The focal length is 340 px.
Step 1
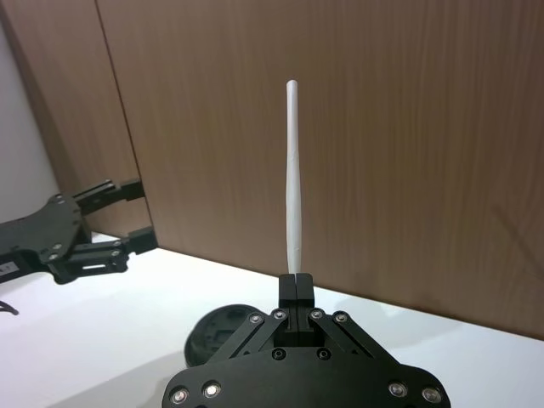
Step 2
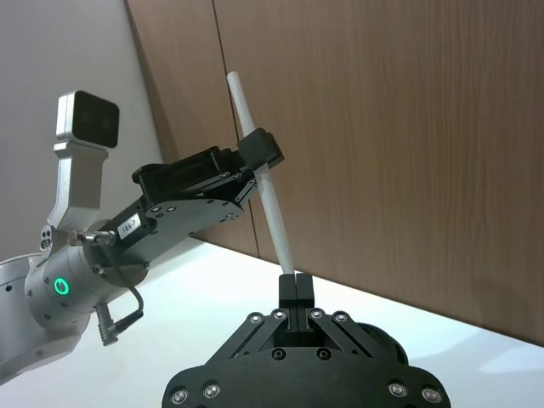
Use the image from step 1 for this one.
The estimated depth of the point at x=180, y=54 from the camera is fifty-one centimetres.
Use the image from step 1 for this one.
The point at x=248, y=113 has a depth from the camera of forty-nine centimetres.
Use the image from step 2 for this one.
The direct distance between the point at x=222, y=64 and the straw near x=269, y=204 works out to fifty-five centimetres.
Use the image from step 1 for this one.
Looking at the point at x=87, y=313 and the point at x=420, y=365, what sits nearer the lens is the point at x=420, y=365.
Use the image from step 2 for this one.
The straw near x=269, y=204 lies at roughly nineteen centimetres from the camera.
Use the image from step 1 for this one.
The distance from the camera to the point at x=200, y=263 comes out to sixty-five centimetres.
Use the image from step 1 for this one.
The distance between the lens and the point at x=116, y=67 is sixty centimetres.
